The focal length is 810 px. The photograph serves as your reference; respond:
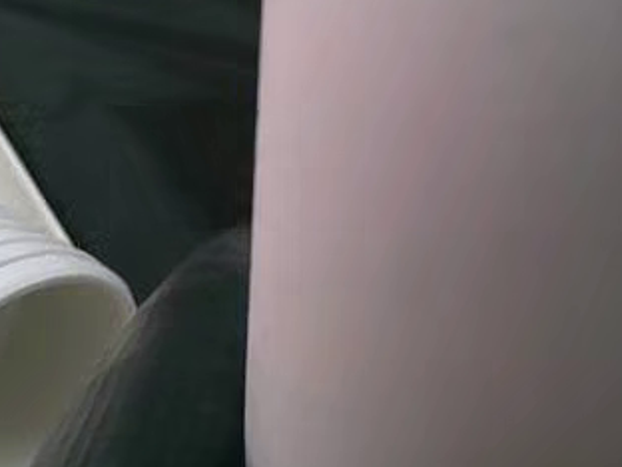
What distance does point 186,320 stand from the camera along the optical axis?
0.068 m

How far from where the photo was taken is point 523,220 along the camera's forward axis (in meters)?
0.050

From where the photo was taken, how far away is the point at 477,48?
0.046 meters

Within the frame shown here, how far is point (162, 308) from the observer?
0.231ft

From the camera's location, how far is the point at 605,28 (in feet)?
0.144

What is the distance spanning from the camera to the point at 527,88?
4.6 centimetres

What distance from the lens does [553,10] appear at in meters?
0.044

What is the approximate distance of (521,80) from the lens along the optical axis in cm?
4.6
